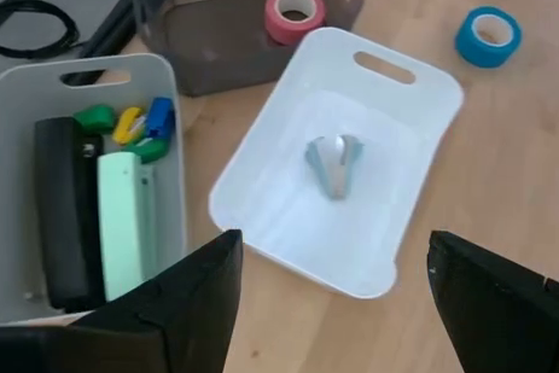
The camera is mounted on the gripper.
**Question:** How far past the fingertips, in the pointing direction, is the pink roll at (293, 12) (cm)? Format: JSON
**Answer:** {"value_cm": 36.7}

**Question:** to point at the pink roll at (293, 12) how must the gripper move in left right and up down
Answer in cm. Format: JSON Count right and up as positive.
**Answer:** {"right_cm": -1.4, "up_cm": 7.7}

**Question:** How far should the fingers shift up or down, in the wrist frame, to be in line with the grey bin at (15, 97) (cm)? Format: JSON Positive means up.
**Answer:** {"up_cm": 0.8}

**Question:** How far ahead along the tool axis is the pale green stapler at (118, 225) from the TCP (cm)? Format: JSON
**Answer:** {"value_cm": 16.6}

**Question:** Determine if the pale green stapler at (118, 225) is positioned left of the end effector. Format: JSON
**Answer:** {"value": true}

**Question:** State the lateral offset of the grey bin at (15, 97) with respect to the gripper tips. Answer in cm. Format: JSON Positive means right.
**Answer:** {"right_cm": -23.6}

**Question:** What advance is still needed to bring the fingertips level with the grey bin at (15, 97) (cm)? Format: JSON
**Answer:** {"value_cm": 21.5}

